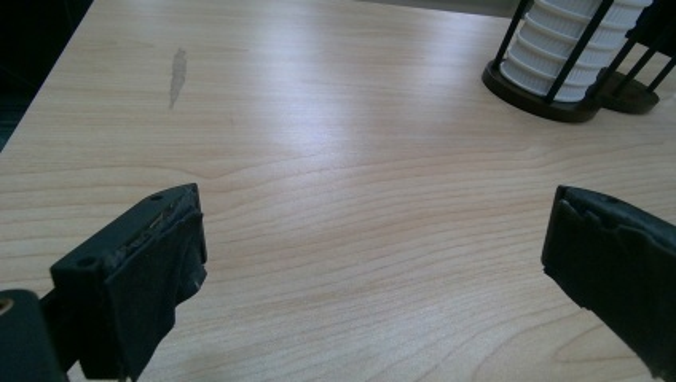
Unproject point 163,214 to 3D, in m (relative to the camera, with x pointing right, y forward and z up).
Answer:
(-0.036, 0.071, -0.005)

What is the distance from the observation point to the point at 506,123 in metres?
0.278

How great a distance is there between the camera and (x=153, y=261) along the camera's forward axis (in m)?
0.066

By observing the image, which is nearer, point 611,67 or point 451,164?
point 451,164

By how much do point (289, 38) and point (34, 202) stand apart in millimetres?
252

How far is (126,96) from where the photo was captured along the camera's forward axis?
213mm

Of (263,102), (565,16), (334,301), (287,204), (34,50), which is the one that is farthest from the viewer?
(34,50)

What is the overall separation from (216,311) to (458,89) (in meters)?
0.276

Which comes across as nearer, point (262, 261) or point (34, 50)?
point (262, 261)

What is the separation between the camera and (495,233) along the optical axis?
0.180 m

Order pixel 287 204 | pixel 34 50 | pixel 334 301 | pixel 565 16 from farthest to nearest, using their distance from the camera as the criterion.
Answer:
pixel 34 50, pixel 565 16, pixel 287 204, pixel 334 301

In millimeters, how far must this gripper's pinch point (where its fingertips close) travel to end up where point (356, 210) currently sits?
61

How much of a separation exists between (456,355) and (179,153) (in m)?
0.161

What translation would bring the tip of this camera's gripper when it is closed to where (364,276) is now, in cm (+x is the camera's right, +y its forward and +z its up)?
(0.2, 3.3, -2.9)

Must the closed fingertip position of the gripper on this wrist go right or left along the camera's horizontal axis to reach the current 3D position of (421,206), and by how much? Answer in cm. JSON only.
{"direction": "right", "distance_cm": 3.5}

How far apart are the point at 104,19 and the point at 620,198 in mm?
415

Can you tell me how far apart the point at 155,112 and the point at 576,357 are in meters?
0.242

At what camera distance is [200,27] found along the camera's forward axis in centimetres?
31.0

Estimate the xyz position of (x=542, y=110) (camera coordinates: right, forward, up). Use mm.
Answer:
(175, 294, 69)

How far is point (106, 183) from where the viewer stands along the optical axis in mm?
159

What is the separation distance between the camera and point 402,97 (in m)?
0.279

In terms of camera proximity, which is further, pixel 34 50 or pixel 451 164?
pixel 34 50

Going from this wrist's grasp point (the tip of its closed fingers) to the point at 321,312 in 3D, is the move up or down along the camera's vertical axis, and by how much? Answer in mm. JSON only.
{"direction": "down", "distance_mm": 39}

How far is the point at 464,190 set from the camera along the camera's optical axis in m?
0.203

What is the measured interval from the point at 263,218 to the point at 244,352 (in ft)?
0.200

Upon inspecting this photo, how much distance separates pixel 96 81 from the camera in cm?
21.8

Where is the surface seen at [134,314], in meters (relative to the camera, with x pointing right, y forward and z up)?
(-0.036, 0.061, -0.022)
